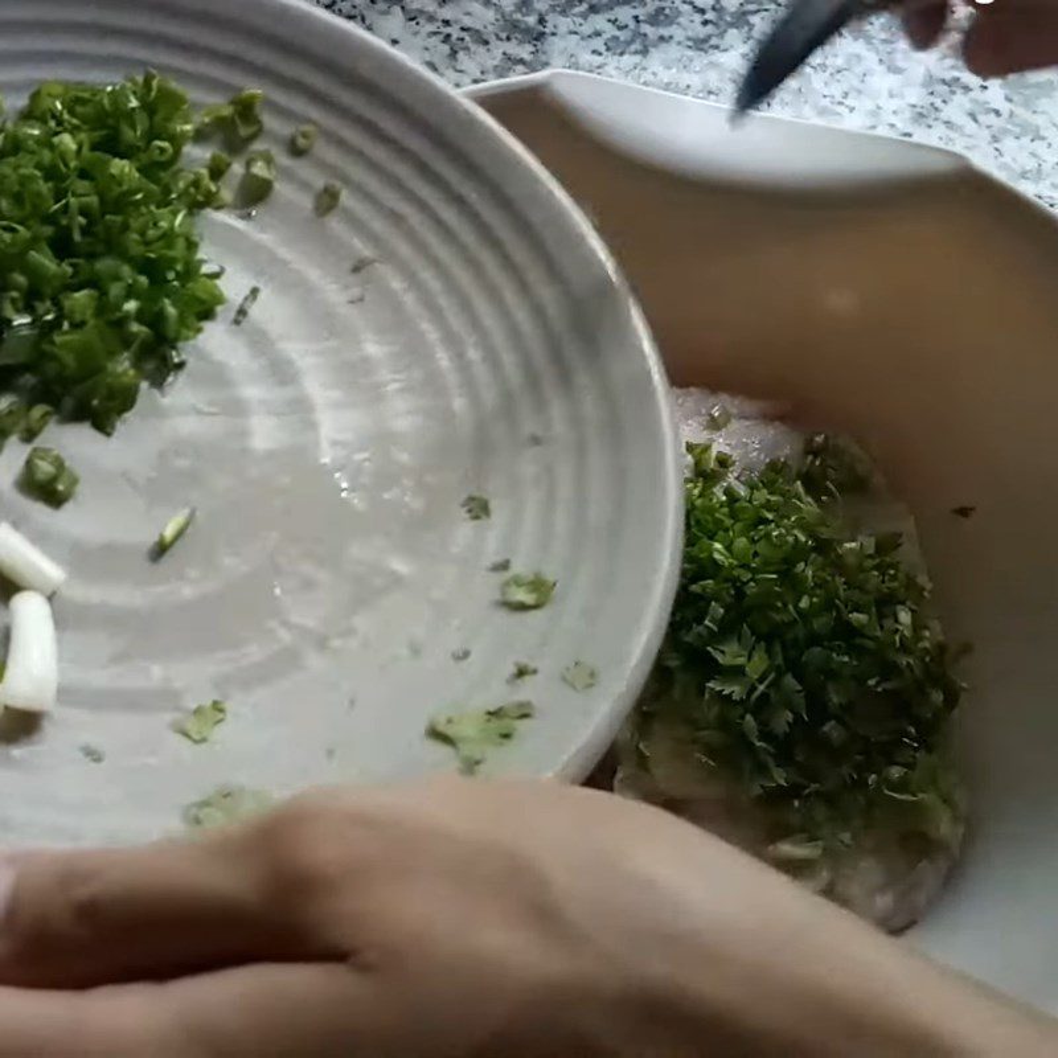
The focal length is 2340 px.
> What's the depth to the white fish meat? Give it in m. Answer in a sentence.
The distance between the camera and the white fish meat comes out to 0.558 meters.
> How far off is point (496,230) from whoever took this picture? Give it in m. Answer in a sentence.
Seen from the camera, point (496,230) lies at a depth of 0.537 meters.
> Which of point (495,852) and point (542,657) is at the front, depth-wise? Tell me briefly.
Depth-wise, of point (495,852) and point (542,657), the nearer is point (495,852).
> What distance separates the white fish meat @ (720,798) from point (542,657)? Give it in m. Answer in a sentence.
As the crow flies, the white fish meat @ (720,798) to point (542,657) is 0.088 meters.
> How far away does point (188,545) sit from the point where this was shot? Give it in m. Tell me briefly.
Point (188,545) is at a depth of 0.490 meters.
